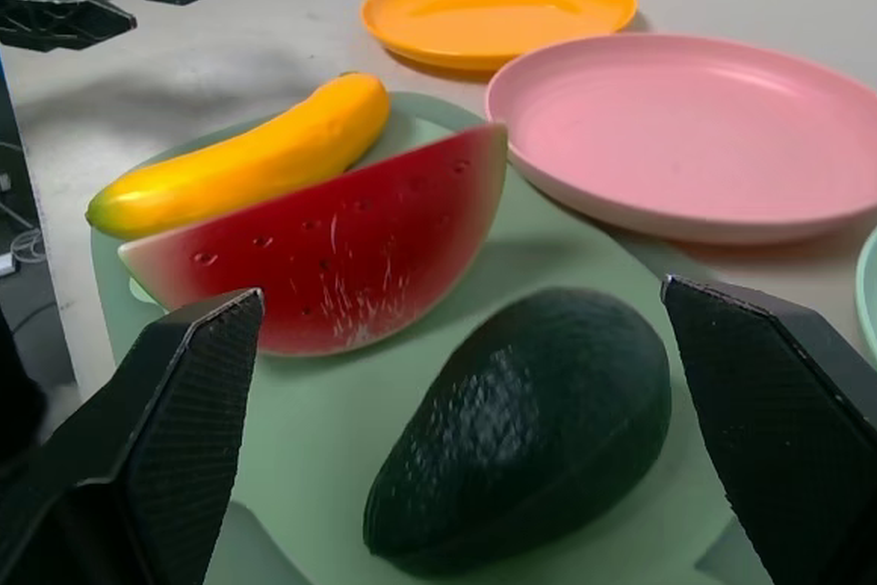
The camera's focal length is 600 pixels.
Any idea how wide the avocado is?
4.8 centimeters
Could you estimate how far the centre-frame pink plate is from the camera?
28.6 centimeters
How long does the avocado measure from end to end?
7.9 centimeters
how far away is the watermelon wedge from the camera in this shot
18.9 centimeters
